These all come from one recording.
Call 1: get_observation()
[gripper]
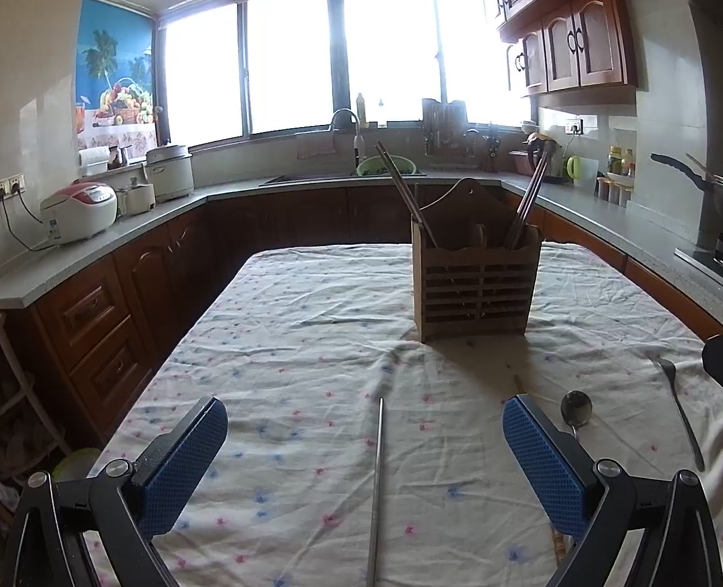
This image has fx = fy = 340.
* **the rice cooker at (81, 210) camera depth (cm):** 84.9
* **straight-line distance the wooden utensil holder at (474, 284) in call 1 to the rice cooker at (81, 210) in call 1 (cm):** 124.0
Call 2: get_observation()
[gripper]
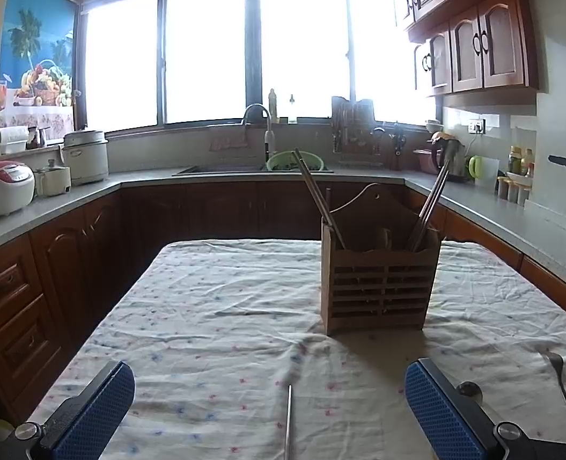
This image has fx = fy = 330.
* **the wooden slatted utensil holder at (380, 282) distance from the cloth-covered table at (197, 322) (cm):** 24.6
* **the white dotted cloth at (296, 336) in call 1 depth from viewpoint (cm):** 41.1
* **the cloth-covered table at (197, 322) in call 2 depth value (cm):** 42.4
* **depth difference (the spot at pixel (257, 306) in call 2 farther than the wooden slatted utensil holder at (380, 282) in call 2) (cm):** 8.1
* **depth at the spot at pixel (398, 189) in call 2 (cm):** 149.2
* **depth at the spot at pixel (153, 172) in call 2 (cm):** 181.0
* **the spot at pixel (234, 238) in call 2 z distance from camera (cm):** 158.6
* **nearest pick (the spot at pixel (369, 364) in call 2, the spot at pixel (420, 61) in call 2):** spot at pixel (369, 364) in call 2
